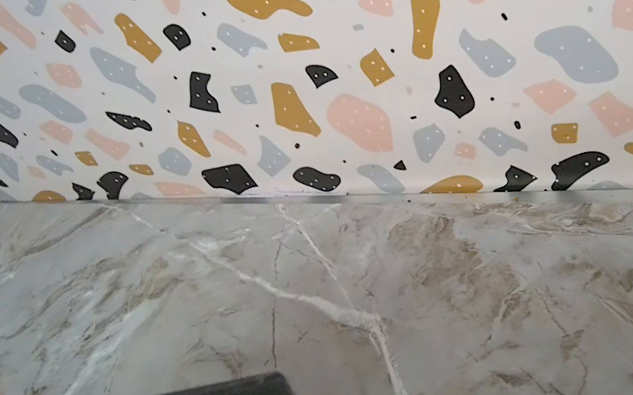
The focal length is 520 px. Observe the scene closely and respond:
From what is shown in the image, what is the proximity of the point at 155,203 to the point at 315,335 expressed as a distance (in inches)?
10.97

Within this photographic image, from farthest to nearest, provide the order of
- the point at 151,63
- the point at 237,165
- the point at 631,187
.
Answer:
the point at 237,165 > the point at 151,63 > the point at 631,187

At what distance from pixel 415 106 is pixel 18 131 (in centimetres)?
44.4

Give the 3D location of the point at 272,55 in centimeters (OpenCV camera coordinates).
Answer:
(-3.0, -10.9, 45.4)

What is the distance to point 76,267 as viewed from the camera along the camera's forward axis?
58.1 centimetres

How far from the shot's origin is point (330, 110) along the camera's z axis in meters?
0.47

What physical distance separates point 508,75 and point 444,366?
203mm

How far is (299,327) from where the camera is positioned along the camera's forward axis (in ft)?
1.35

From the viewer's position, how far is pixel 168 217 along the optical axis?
58.2 centimetres

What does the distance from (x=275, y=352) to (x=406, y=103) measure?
0.21 m

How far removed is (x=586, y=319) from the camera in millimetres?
307

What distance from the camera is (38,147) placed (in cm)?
66.9

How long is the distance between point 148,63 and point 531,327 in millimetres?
391

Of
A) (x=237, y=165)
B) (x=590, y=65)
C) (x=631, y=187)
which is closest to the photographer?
(x=590, y=65)

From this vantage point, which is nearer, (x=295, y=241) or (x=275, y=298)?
(x=275, y=298)

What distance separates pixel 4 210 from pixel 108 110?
0.717 ft

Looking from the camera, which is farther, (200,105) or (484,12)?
(200,105)

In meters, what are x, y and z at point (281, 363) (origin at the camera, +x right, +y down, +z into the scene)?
(-0.020, 0.111, 0.394)

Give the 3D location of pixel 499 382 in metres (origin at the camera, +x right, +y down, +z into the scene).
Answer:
(0.114, 0.109, 0.309)

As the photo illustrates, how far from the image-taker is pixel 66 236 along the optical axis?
0.63 metres

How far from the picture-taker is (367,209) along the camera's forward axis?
18.56 inches

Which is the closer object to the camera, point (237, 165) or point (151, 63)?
point (151, 63)

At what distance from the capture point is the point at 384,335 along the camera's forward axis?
371mm
